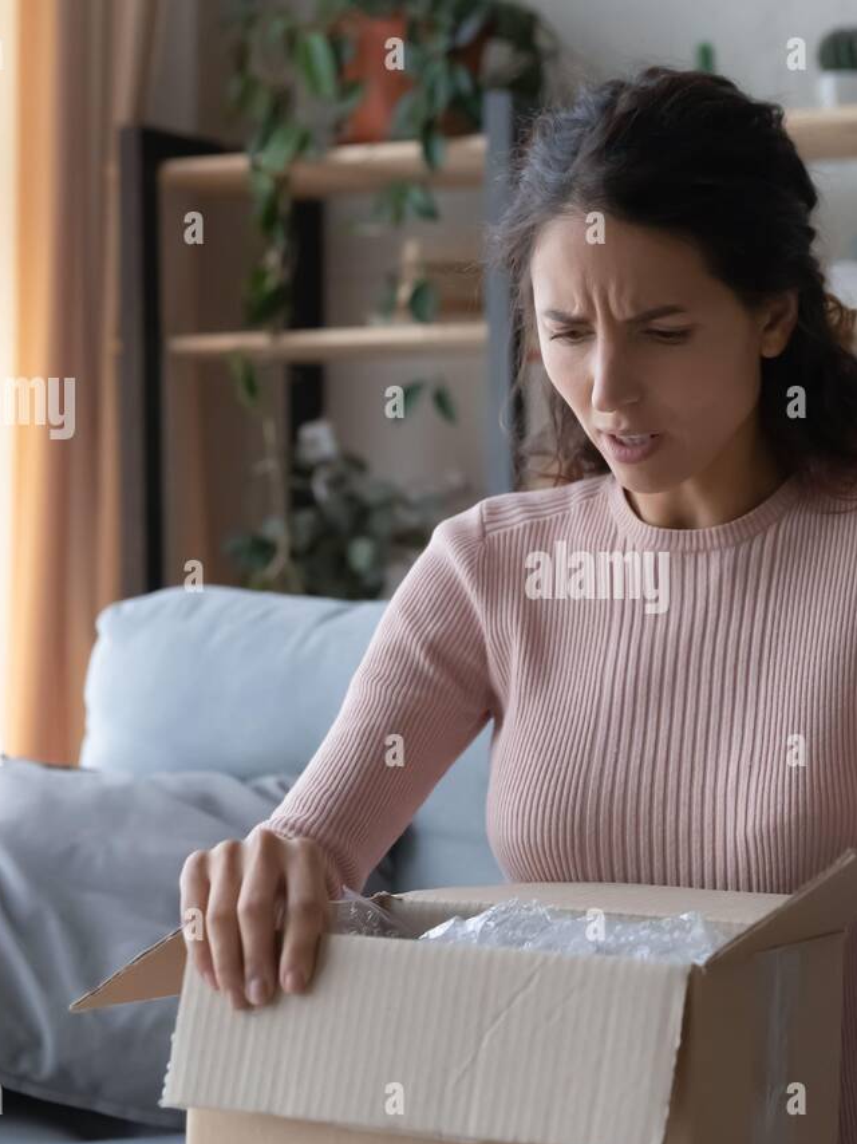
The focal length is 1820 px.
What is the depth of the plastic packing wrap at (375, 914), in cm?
85.8
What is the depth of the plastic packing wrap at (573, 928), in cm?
78.5
